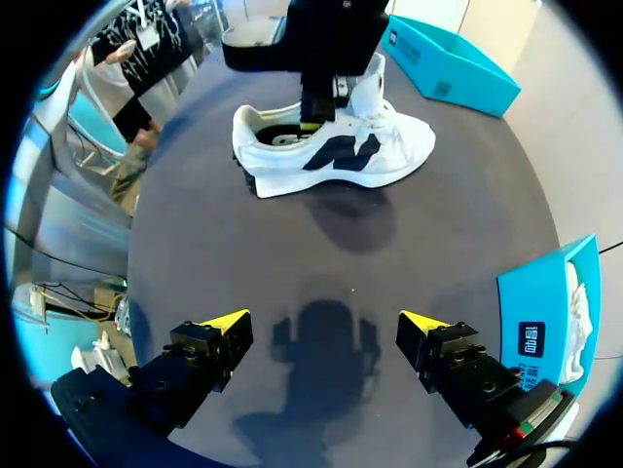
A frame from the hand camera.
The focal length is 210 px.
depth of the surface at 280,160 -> 0.215m
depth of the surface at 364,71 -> 0.116m
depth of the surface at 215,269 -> 0.251m
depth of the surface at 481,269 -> 0.249m
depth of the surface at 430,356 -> 0.070m
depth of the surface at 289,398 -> 0.206m
